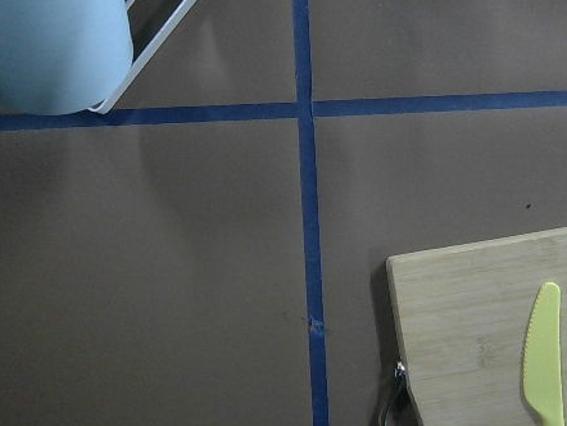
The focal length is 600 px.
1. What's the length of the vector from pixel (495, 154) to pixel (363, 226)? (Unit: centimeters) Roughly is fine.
Around 9 cm.
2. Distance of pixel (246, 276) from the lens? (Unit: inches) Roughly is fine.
Around 14 in.
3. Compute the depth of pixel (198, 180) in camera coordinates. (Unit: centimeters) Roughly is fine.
Around 37 cm.
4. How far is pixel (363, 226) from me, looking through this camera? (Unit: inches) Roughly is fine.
Around 14 in.
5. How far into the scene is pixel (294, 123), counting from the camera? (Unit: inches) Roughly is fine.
Around 14 in.
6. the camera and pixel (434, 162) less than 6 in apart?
No.
